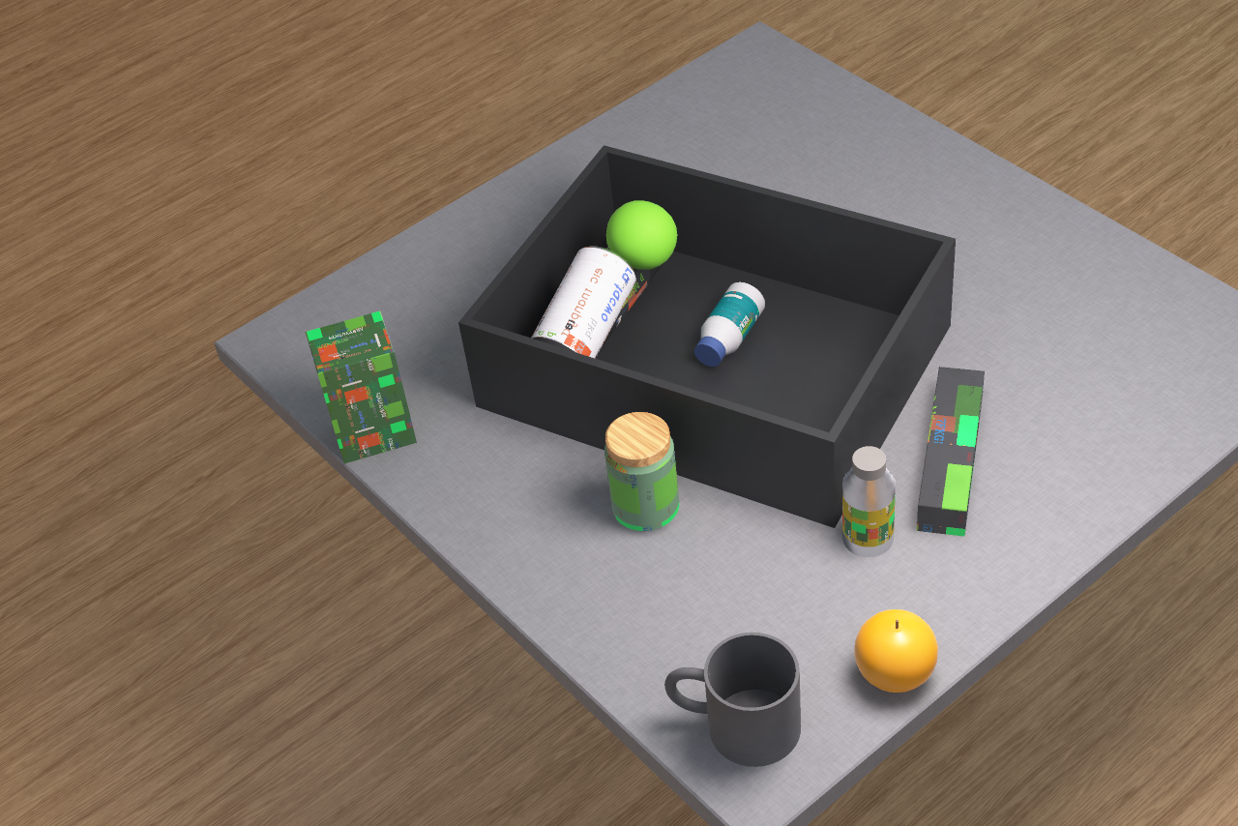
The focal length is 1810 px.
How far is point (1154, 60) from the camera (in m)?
3.166
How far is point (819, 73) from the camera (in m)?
2.205
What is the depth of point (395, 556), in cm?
253.7
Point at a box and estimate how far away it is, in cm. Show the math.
Position in the image: (951, 452)
Edges: (927, 448), (974, 454)
Span in pixels = sqrt((974 - 927)^2 + (454 - 448)^2) = 47 px
Real span ≈ 4.4 cm
Distance = focal length * real span / span in pixels = 1810 * 4.4 / 47 = 169.4 cm
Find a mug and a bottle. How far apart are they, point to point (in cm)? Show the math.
Mug: pixel (751, 685), depth ≈ 158.3 cm
Bottle: pixel (869, 504), depth ≈ 162.8 cm
Difference in the image plane ≈ 19.1 cm
Depth difference = 162.8 - 158.3 = 4.5 cm
Distance = sqrt(difference in the image plane^2 + depth difference^2) = sqrt(19.1^2 + 4.5^2) = 19.6 cm
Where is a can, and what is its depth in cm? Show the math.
Position in the image: (587, 302)
Edges: (558, 287), (616, 317)
Span in pixels = sqrt((616 - 558)^2 + (317 - 287)^2) = 65 px
Real span ≈ 6.4 cm
Distance = focal length * real span / span in pixels = 1810 * 6.4 / 65 = 178.2 cm
